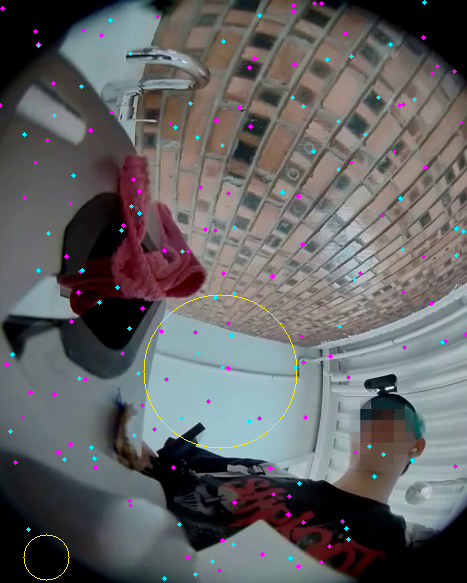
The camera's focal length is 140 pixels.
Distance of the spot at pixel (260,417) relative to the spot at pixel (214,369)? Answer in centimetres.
About 66.7 cm.

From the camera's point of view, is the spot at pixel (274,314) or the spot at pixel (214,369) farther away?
The spot at pixel (214,369).

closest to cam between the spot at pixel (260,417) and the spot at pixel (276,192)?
The spot at pixel (276,192).

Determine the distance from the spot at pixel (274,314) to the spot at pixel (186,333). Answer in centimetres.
About 80.1 cm.

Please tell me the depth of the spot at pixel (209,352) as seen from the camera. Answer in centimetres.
About 119.2 cm.

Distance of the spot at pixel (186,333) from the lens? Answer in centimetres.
About 119.3 cm.

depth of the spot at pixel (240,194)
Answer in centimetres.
About 32.0 cm.

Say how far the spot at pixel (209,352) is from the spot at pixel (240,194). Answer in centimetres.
About 121.5 cm.

